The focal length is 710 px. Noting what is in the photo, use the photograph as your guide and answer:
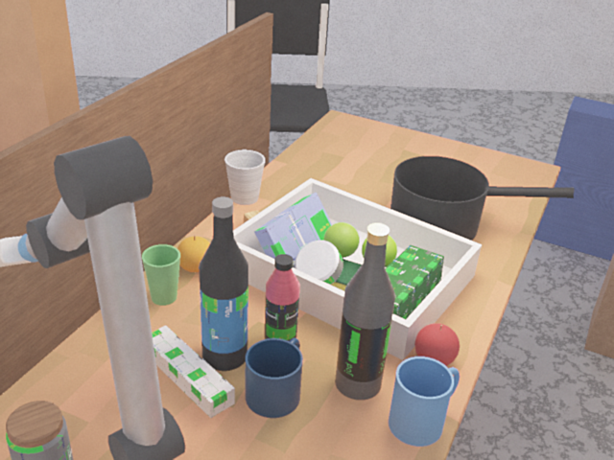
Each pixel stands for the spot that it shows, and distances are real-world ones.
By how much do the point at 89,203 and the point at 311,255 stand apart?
0.674 metres

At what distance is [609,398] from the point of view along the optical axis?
2.296 m

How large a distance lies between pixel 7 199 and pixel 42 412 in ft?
1.616

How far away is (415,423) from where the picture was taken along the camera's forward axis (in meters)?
1.035

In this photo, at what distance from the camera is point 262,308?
130.5cm

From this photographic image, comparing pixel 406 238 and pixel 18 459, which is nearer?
pixel 18 459

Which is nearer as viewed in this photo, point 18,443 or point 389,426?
point 18,443

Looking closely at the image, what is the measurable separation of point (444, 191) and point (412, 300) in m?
0.440

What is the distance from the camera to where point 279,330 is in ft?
3.876

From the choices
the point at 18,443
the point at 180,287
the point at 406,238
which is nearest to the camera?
the point at 18,443

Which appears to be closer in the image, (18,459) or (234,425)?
(18,459)

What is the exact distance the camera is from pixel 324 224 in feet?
4.802

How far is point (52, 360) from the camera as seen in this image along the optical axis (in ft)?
3.827

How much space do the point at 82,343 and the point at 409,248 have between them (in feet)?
2.024

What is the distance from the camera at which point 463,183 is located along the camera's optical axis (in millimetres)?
1595

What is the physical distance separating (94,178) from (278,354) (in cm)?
53.8

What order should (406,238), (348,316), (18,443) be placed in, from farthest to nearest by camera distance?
(406,238) → (348,316) → (18,443)

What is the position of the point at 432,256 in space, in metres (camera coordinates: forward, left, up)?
(1.343, -0.235, -0.050)

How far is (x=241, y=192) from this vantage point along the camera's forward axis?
1570 mm

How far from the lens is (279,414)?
42.88 inches

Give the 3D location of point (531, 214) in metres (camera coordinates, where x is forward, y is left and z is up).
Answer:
(1.629, -0.510, 0.036)

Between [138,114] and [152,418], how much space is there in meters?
0.867

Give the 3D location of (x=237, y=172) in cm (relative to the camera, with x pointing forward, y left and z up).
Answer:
(153.5, 14.9, 12.5)
